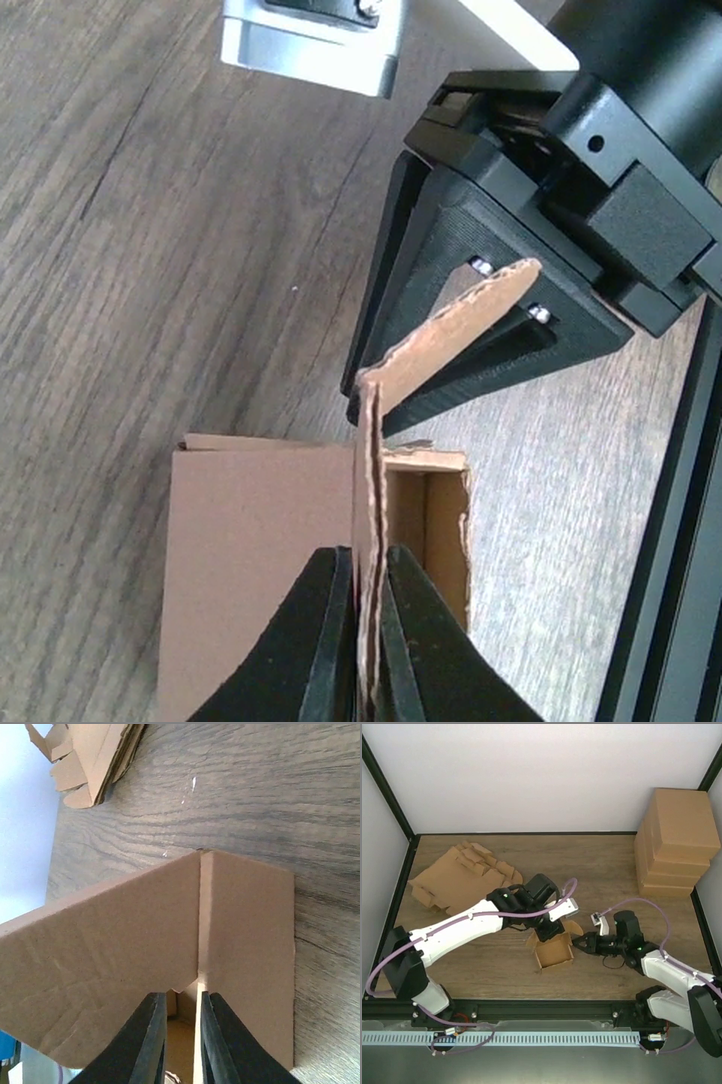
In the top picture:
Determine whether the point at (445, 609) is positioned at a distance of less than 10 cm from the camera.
yes

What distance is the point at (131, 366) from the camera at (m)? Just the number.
0.259

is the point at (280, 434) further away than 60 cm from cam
no

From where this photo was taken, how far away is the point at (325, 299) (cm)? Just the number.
27.7

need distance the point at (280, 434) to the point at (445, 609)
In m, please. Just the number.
0.199

